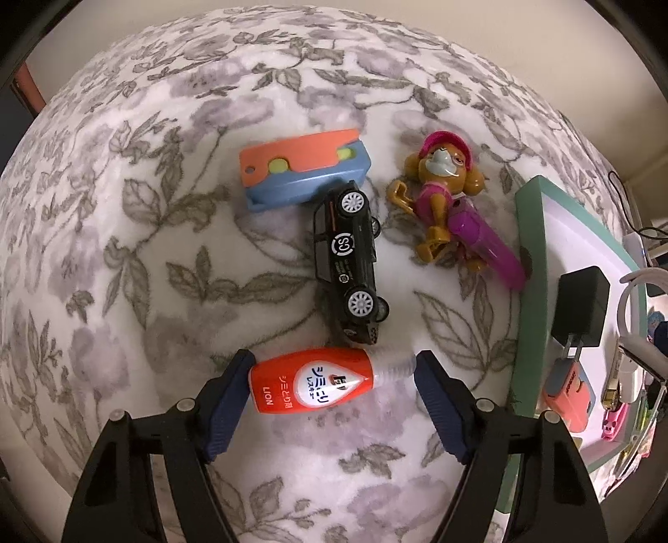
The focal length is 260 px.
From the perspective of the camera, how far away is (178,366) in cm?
11.1

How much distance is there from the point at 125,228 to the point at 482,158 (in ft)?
0.86

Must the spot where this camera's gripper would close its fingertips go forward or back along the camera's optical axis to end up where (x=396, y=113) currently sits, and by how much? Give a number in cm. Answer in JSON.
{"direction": "forward", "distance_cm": 2.9}

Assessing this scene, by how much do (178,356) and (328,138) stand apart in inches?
5.57

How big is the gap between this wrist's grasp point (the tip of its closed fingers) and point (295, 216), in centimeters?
7.5

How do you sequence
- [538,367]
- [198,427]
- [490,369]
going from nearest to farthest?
1. [198,427]
2. [538,367]
3. [490,369]

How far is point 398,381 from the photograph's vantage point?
0.399 feet

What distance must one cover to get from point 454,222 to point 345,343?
77 mm

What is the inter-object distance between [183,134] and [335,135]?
0.376ft

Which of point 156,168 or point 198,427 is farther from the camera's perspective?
point 156,168

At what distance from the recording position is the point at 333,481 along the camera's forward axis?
0.11 meters

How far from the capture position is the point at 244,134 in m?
0.14

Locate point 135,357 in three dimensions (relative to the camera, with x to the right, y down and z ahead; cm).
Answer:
(-11.0, 3.9, 10.8)

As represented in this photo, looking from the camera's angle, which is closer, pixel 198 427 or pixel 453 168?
pixel 198 427

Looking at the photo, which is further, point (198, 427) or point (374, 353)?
point (374, 353)

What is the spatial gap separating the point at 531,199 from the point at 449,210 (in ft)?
0.29

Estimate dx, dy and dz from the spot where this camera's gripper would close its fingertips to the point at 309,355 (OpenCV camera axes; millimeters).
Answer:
(-9, -7, -29)

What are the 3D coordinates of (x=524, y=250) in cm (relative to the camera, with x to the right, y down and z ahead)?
(13.1, -2.5, 13.8)

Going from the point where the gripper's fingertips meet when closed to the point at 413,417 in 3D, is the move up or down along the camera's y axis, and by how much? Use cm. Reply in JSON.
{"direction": "down", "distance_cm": 3.4}

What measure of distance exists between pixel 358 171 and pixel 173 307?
0.398 ft

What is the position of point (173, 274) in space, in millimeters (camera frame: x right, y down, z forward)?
(-87, -7, 120)

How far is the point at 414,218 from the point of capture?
0.439 ft

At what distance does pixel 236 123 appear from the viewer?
144 mm

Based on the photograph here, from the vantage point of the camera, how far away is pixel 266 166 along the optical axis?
11.7 cm

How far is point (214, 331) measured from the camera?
0.385 ft

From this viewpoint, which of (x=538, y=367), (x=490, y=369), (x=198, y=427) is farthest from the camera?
(x=490, y=369)

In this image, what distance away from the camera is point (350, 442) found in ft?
0.37
